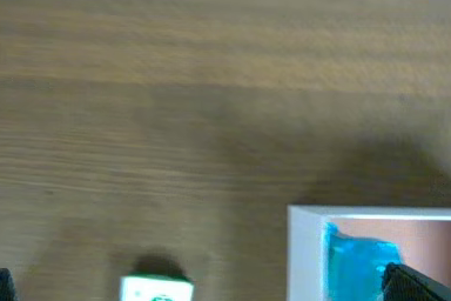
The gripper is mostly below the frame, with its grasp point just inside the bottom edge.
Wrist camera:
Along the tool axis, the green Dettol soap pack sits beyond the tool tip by 16.5 cm.
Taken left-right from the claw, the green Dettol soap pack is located 4.2 cm to the left.
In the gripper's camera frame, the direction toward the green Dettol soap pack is down.
